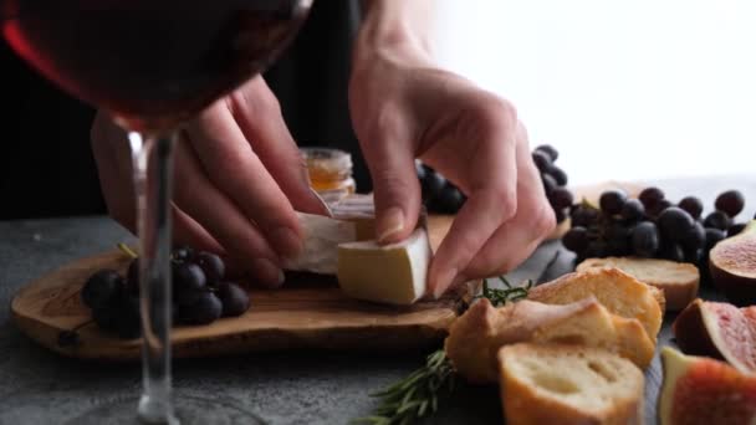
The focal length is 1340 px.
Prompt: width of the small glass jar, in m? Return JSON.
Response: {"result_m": 0.049}

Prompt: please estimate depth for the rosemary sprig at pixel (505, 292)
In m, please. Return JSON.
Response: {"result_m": 0.779}

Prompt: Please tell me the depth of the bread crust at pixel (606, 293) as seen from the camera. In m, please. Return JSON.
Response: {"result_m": 0.732}

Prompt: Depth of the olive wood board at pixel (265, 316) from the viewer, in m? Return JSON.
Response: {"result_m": 0.741}

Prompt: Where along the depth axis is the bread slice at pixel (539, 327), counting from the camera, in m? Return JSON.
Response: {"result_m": 0.670}

